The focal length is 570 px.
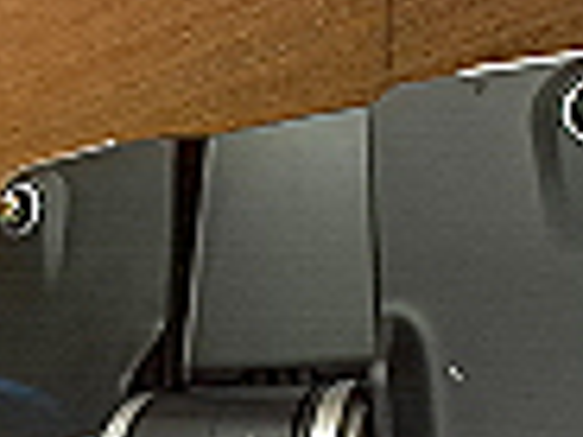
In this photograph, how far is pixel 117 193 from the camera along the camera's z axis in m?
0.571

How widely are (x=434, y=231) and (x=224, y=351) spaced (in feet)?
0.689

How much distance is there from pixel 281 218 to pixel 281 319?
0.310 feet

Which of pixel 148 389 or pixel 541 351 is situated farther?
pixel 148 389

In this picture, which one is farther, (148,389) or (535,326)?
(148,389)

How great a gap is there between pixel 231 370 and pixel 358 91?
0.284m

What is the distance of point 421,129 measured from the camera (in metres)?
0.456

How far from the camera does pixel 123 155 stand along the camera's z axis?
58.2 centimetres

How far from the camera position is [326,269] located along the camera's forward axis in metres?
0.488

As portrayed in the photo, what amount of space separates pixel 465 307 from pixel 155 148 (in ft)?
1.083

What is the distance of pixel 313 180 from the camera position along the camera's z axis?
529 mm

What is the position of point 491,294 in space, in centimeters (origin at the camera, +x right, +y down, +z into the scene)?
(14.4, 5.5, 40.3)

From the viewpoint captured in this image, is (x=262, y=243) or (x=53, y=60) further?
(x=53, y=60)

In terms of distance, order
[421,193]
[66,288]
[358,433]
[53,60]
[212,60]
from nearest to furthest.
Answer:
1. [358,433]
2. [421,193]
3. [66,288]
4. [212,60]
5. [53,60]

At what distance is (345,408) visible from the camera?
35.3cm

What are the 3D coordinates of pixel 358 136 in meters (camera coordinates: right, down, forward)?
(0.062, -0.076, 0.527)

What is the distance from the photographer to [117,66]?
2.995 feet

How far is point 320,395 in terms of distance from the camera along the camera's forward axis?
14.33 inches

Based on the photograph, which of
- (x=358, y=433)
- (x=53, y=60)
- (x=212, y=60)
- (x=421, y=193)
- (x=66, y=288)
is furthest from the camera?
(x=53, y=60)

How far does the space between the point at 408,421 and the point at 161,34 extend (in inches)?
27.72

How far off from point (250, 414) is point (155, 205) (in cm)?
25.1

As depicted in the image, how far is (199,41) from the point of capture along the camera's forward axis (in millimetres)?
748

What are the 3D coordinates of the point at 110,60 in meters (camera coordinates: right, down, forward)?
(-0.277, -0.246, 0.916)
